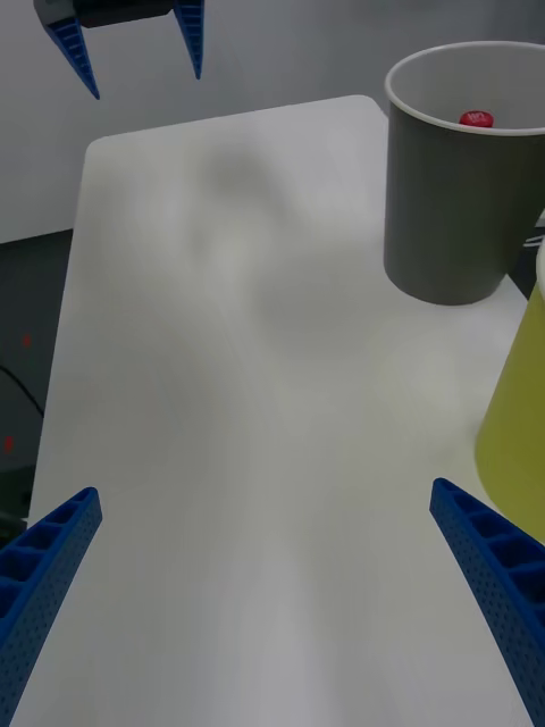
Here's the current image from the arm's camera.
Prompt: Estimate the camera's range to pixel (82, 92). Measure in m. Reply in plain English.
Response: The estimated depth of pixel (82, 92) from the camera is 1.59 m.

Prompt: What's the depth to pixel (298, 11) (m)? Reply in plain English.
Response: Seen from the camera, pixel (298, 11) lies at a depth of 1.52 m.

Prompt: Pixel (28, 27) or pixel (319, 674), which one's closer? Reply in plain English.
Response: Of pixel (319, 674) and pixel (28, 27), nearest the camera position is pixel (319, 674).

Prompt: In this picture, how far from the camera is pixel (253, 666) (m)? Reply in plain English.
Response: In camera coordinates, pixel (253, 666) has a depth of 0.35 m.

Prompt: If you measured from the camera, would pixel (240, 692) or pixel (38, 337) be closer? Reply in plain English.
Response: In this photo, of pixel (240, 692) and pixel (38, 337), the one closer to the camera is pixel (240, 692).

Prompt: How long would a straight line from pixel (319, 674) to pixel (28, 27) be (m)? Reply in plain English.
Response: The distance separating pixel (319, 674) and pixel (28, 27) is roughly 1.90 m.

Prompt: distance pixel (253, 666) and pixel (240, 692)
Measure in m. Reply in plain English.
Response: The Euclidean distance from pixel (253, 666) to pixel (240, 692) measures 0.02 m.

